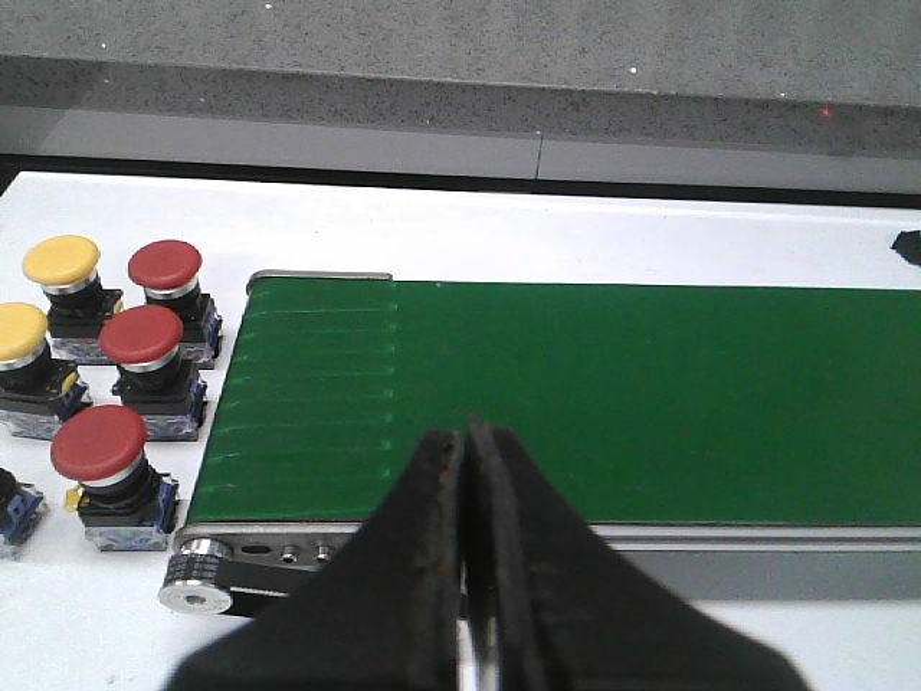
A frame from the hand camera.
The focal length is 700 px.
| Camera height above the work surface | 33.5 cm |
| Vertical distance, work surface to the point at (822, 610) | 0.0 cm |
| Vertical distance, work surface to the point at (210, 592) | 6.4 cm |
